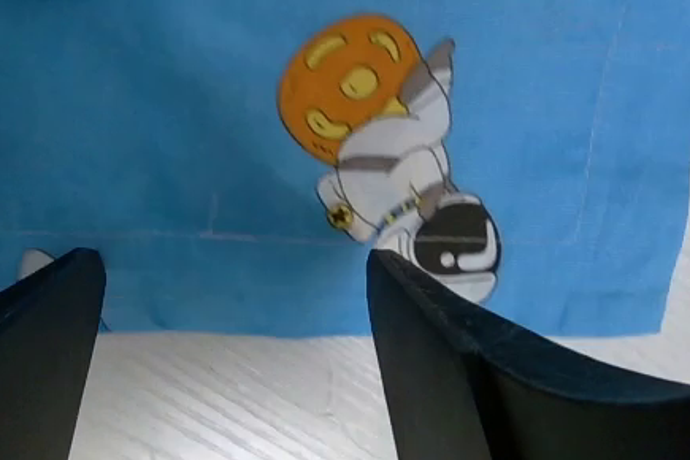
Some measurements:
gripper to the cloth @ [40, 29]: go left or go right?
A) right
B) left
B)

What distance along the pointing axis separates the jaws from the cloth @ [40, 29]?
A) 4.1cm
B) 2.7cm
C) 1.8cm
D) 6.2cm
A)

